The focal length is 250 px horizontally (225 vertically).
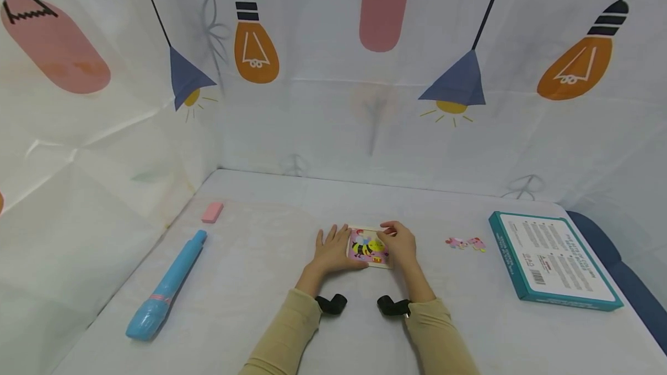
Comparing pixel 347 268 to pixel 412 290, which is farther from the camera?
pixel 347 268

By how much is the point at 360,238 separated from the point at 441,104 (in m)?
0.378

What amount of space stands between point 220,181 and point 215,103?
23.8cm

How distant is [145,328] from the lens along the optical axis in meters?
0.413

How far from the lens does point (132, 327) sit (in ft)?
1.358

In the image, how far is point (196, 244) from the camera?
1.818 feet

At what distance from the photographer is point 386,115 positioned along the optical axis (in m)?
0.577

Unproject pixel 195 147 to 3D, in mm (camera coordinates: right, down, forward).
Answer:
(-347, -110, 639)

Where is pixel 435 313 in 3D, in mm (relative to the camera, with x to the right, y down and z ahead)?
(162, 223, 397)

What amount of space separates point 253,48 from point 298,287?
0.520 meters

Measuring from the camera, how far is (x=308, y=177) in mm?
768

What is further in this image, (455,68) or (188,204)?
(188,204)

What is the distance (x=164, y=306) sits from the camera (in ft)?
1.477

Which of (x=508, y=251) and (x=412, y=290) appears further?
(x=508, y=251)

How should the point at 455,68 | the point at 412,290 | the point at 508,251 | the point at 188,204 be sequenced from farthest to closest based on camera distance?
the point at 188,204 → the point at 508,251 → the point at 455,68 → the point at 412,290

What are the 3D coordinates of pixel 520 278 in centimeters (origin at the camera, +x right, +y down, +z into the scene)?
(37.5, 20.4, 50.0)

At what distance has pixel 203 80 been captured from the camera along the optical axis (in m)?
0.590

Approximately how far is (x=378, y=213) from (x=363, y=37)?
0.430 metres

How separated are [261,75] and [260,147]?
0.688ft

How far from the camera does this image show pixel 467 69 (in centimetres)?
48.7

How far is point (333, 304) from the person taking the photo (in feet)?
1.497

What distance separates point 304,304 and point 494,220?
50.3cm

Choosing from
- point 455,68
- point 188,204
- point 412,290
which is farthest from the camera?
point 188,204
